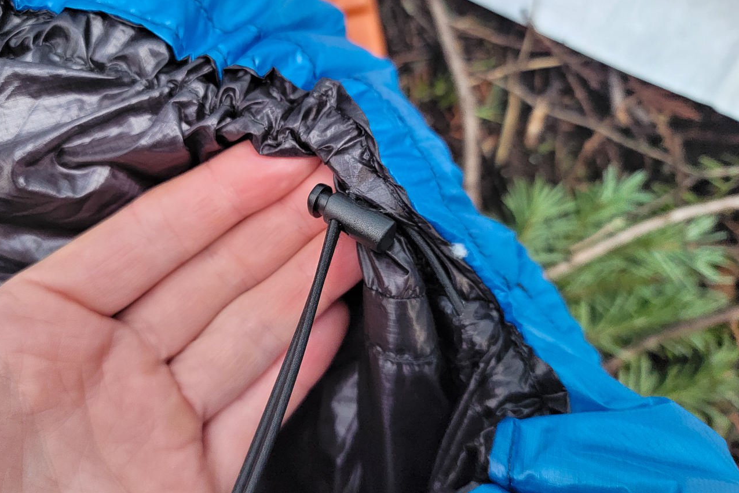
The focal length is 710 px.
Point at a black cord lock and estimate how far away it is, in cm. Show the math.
Location: (352, 218)
Opposite edges: (309, 194), (392, 241)
Size in the image = √((392 - 309)² + (241 - 194)²) = 95 px
Actual size ≈ 2.2 cm
Distance from the camera = focal length · actual size / size in the image = 710 · 2.2 / 95 = 16.4 cm
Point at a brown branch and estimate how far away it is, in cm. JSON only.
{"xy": [462, 89], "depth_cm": 25.8}
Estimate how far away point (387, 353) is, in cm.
17.4
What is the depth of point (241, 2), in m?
0.191
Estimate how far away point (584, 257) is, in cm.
22.8
